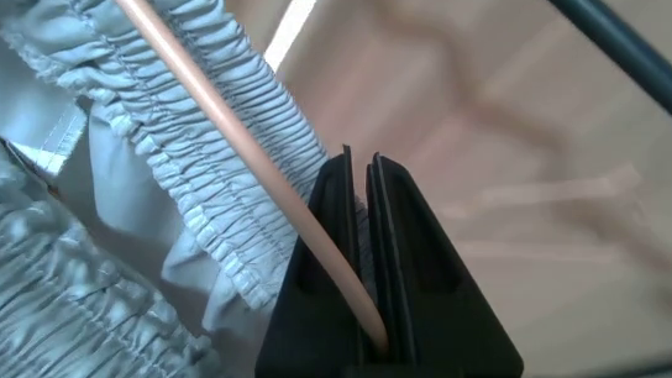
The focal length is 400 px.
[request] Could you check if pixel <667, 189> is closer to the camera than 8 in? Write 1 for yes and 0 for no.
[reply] 0
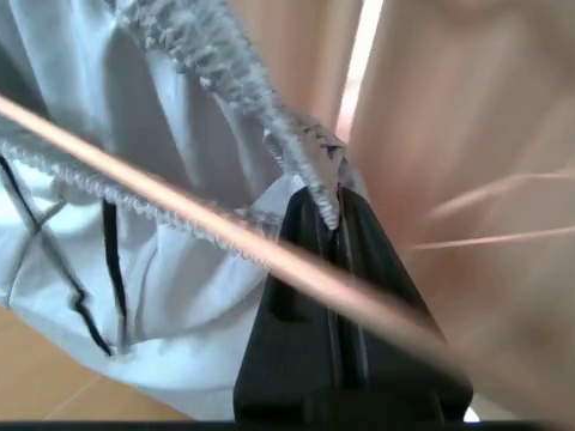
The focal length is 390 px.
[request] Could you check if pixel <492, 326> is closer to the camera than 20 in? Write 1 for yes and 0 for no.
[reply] 0
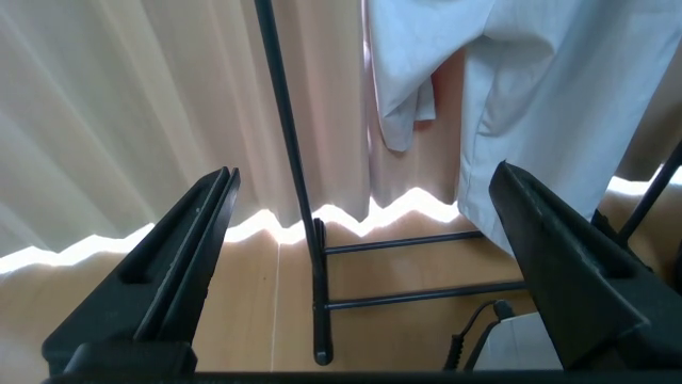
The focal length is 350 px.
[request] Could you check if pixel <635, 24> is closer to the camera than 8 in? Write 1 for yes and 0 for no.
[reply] 0
